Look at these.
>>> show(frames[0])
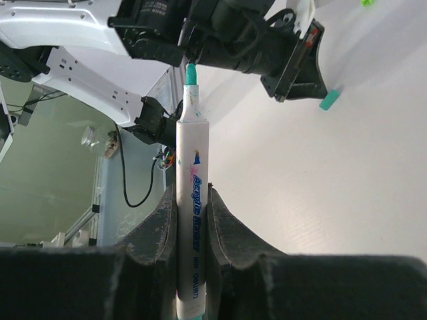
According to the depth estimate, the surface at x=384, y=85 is three hundred seventy-four millimetres from the camera.
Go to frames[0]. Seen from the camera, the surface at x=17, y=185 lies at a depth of one thousand five hundred forty-two millimetres.
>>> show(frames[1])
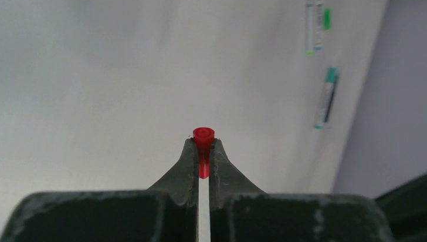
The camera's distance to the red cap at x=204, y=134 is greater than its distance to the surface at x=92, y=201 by ninety-eight millimetres.
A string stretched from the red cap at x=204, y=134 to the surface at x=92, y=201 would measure ninety-nine millimetres.
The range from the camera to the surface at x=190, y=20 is two hundred twenty-one millimetres.
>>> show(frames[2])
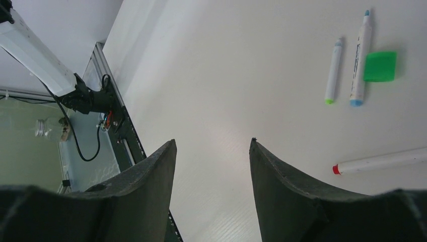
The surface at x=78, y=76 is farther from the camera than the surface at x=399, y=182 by three hundred sixty-one millimetres.
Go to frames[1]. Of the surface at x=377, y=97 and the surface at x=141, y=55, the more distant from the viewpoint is the surface at x=377, y=97.
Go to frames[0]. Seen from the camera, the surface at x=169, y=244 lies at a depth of seventy-nine millimetres.
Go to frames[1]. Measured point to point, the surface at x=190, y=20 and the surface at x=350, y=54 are four hundred seventy-eight millimetres apart.
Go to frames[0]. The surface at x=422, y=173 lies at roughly three hundred thirteen millimetres from the camera.
